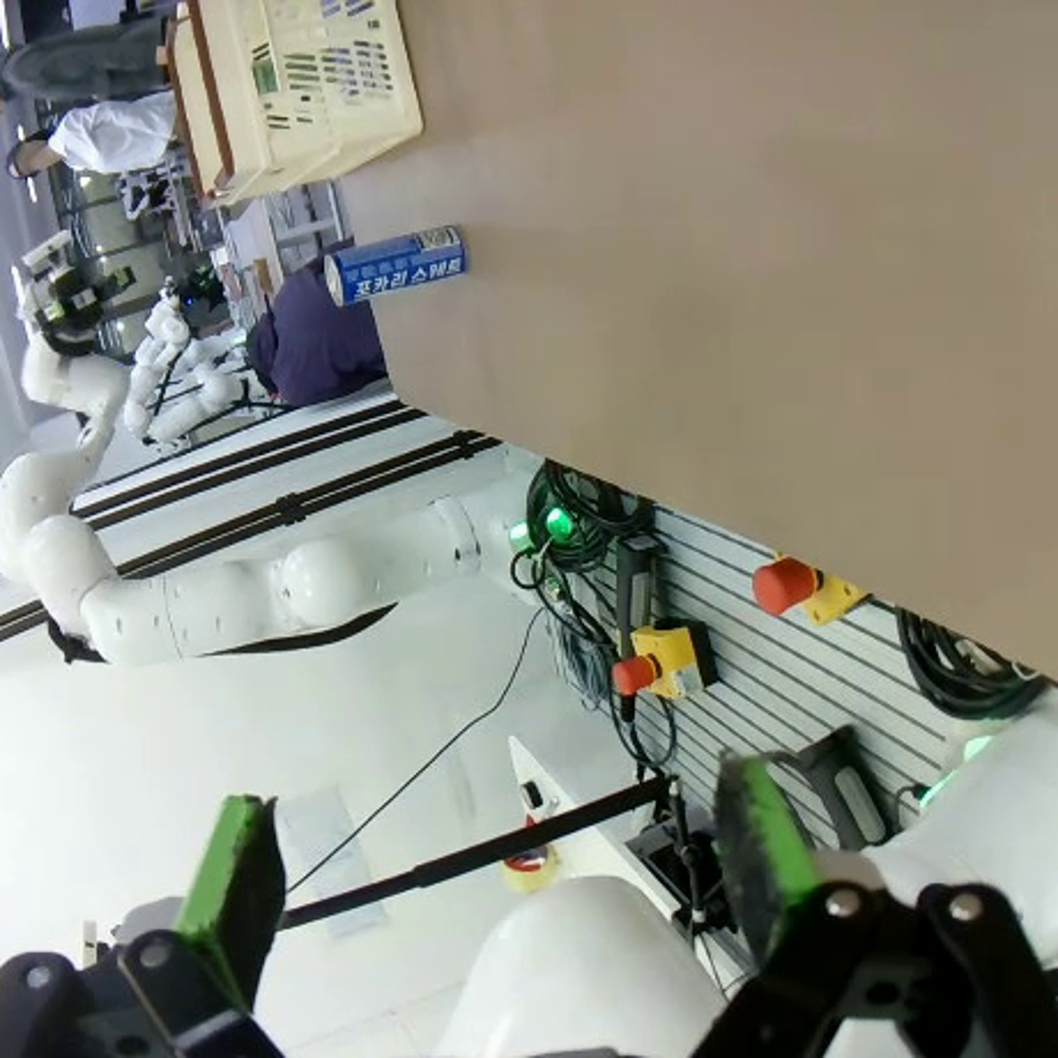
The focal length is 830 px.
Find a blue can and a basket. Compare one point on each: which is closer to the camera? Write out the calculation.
Blue can: pixel (394, 267), depth: about 76.7 cm
Basket: pixel (313, 81), depth: about 69.4 cm
Depths: 69.4 < 76.7
Closer to the camera: basket
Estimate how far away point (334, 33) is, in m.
0.685
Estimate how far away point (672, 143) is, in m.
0.441
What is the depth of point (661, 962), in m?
0.368
